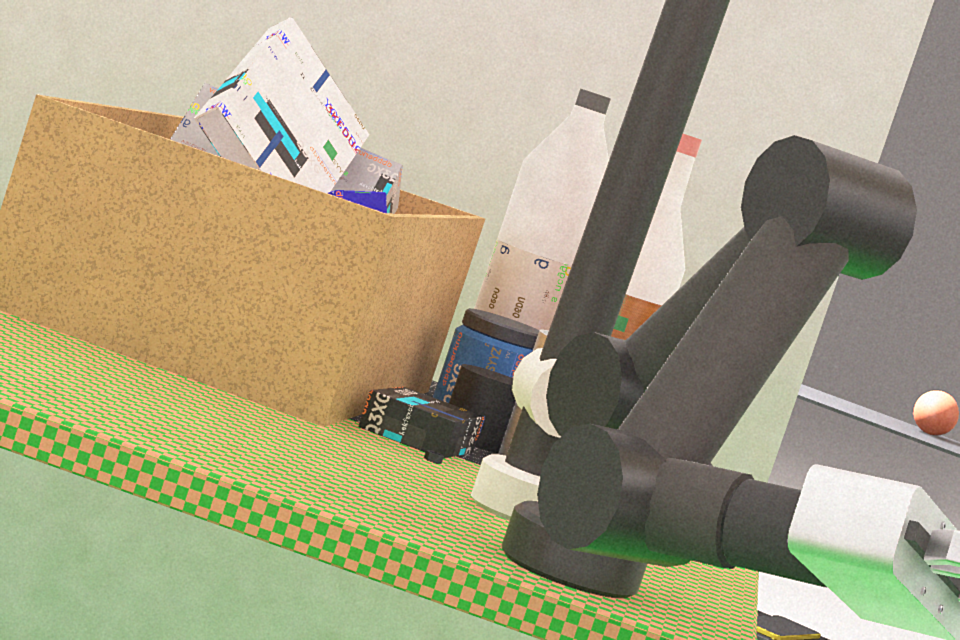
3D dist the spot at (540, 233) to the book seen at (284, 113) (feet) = 1.0
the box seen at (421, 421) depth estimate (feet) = 6.2
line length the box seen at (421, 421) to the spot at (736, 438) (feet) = 2.5
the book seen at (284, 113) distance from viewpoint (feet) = 6.6
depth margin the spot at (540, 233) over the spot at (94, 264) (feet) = 1.0
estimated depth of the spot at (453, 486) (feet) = 5.8
